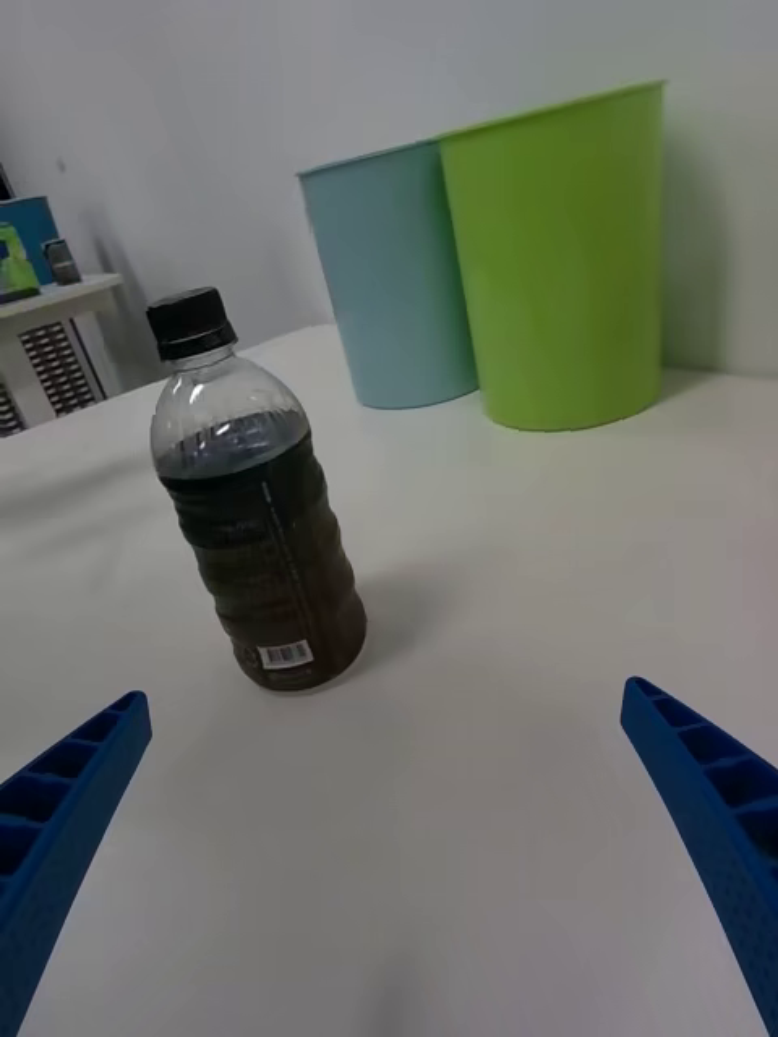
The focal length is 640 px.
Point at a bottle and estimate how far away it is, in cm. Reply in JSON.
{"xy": [242, 470], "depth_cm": 24.9}
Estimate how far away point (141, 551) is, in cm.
47.7
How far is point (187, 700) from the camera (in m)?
0.320
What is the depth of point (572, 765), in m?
0.241
